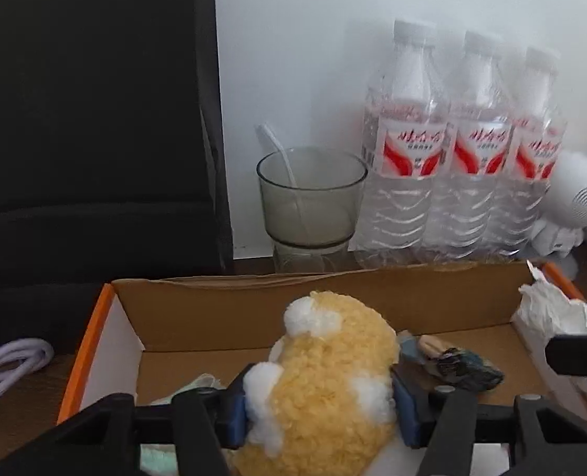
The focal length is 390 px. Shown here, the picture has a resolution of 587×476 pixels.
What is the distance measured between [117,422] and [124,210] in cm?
16.9

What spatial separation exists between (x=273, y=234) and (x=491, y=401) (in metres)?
0.207

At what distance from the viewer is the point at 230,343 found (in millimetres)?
272

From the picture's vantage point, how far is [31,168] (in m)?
0.201

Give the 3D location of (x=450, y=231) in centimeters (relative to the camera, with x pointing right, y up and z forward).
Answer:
(13.9, 0.8, 32.9)

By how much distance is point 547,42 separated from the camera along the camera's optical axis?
28.2 cm

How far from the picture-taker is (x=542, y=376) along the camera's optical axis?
248mm

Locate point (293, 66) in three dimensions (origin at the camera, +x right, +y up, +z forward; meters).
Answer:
(-0.002, 0.137, 0.293)

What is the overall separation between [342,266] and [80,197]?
0.677 feet

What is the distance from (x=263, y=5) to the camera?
262 millimetres

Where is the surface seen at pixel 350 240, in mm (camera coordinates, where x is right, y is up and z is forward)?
(49, -2, 334)

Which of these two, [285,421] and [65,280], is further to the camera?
[65,280]

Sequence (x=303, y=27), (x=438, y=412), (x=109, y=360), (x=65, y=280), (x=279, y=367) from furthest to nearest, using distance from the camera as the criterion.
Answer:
(x=303, y=27)
(x=65, y=280)
(x=109, y=360)
(x=279, y=367)
(x=438, y=412)

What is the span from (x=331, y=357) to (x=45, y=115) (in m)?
0.201

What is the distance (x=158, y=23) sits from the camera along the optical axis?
16.7 cm

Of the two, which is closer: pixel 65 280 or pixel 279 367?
pixel 279 367

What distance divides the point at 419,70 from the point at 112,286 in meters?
0.261

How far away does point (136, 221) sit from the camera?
22.8cm

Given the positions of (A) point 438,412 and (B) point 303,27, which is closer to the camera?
(A) point 438,412

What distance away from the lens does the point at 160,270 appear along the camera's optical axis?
249 mm

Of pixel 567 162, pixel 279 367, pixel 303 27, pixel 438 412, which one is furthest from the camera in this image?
pixel 567 162

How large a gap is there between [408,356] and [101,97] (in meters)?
0.250

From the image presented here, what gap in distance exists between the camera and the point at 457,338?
0.932ft
